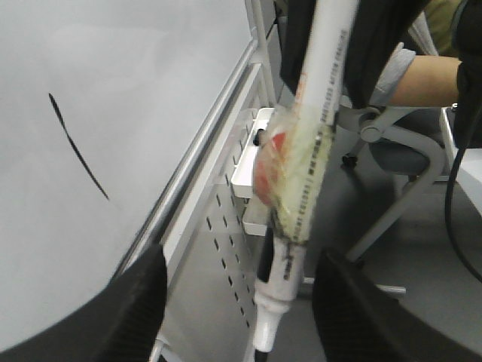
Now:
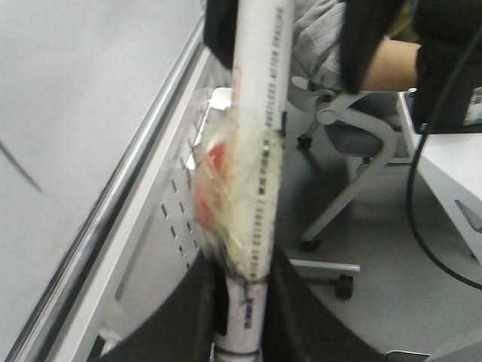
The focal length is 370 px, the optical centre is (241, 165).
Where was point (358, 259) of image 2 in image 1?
[404, 281]
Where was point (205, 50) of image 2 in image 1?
[253, 73]
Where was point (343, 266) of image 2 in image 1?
[388, 288]
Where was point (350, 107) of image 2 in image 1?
[395, 124]
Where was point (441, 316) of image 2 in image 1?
out of view
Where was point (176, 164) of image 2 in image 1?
[221, 180]
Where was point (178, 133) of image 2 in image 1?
[224, 150]
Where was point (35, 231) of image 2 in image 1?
[102, 234]
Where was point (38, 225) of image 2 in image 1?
[104, 228]
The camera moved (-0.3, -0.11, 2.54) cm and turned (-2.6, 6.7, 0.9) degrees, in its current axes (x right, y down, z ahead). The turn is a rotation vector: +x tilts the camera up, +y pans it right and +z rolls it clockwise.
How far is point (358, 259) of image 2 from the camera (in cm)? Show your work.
In image 1: (404, 281)
Lens distortion: small
Without the rotation = (404, 281) rotated by (2.6, -6.7, -0.9) degrees = (355, 256)
Disparity in x = 355 − 358 = -3 px, too small to triangulate
Estimated depth ≈ 119.4 cm
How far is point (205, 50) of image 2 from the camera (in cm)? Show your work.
In image 1: (253, 73)
Lens distortion: small
Without the rotation = (253, 73) rotated by (2.6, -6.7, -0.9) degrees = (208, 55)
Disparity in y = 55 − 50 = 5 px, too small to triangulate
Estimated depth ≈ 57.5 cm
